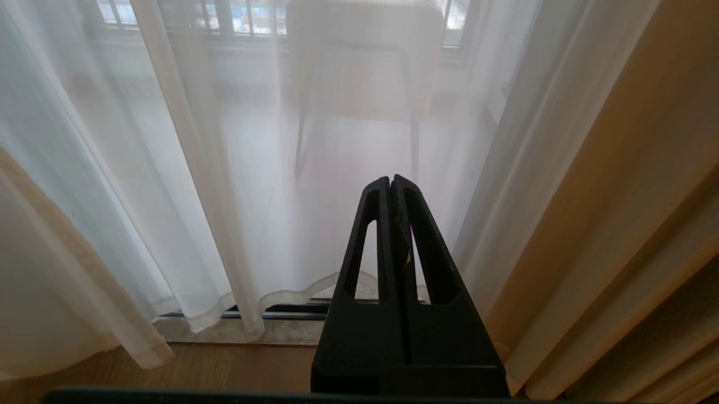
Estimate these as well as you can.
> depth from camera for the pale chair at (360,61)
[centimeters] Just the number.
59.3
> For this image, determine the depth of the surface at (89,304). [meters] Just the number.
0.884
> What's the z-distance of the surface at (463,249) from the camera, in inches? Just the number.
34.8
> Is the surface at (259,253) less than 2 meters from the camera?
Yep.
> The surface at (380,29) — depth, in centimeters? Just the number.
56.2
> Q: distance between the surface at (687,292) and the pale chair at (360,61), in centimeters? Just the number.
69.0
